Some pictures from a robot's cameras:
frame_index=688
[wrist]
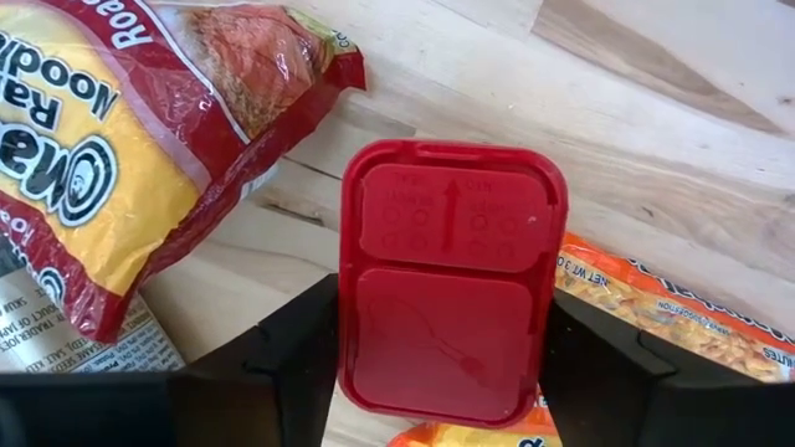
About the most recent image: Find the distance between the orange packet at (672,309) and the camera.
14.9 cm.
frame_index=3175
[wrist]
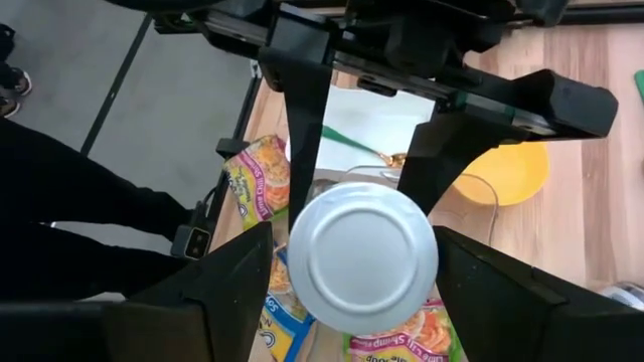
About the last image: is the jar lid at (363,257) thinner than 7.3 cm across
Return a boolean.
True
